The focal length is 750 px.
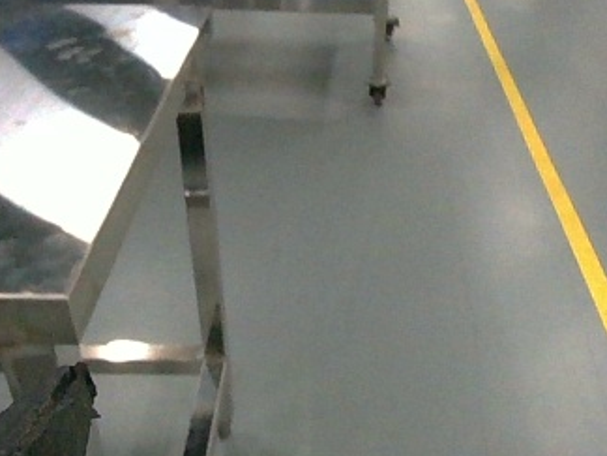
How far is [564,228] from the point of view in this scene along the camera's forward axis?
1.994 meters

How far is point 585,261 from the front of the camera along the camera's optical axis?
1.863m

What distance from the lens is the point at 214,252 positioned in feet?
3.845

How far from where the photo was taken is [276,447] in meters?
1.382

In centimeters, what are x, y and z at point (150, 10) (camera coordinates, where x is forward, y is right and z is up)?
(96.0, -19.4, 27.8)

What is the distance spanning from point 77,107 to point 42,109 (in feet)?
0.105

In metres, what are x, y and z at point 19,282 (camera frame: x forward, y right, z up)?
(0.472, -0.176, -0.034)

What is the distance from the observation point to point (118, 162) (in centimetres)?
61.0

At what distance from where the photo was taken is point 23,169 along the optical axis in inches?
23.74

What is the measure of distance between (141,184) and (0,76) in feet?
0.878

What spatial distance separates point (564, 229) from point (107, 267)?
168.9 cm

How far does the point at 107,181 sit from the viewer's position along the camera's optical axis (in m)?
0.584

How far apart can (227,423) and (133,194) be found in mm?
856

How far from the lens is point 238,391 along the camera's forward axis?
4.941ft

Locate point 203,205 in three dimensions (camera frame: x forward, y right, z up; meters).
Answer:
(1.108, -0.146, 0.033)

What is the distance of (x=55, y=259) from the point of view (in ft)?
1.612
